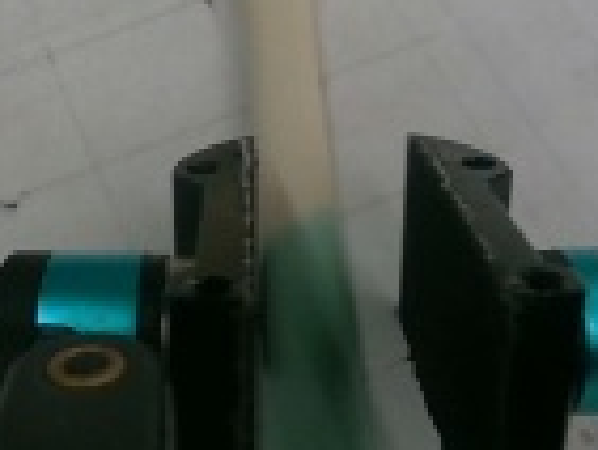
Out of point x=417, y=290 and point x=332, y=99, the one further from the camera is point x=332, y=99.
Comparing how far point x=137, y=44 and point x=447, y=354 are from the camera, the farther is point x=137, y=44.
The photo places point x=61, y=239 at a depth of 0.113 metres.
